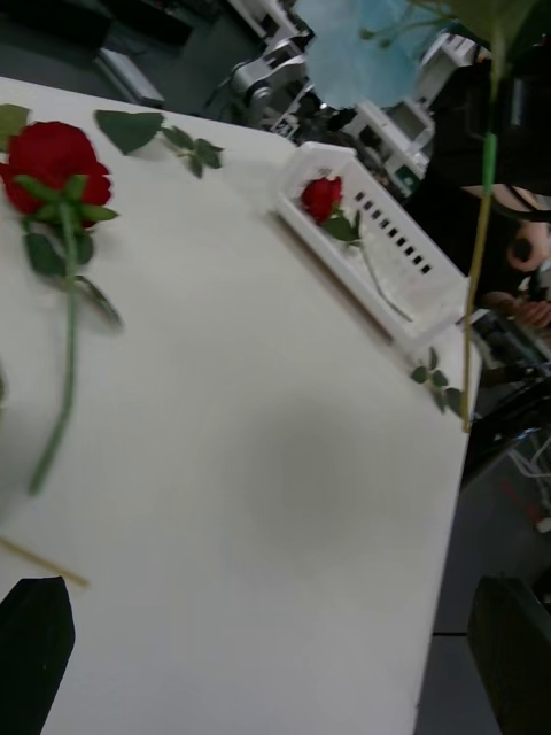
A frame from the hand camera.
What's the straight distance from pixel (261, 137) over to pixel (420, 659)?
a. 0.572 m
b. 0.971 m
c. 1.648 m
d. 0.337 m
b
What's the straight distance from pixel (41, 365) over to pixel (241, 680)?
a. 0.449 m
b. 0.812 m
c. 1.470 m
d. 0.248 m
d
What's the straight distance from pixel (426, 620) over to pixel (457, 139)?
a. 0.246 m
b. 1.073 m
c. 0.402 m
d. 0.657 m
c
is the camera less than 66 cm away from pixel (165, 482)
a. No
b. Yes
b
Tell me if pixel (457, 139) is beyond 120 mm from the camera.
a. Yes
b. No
a
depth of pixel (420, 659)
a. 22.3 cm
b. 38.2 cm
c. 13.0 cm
b
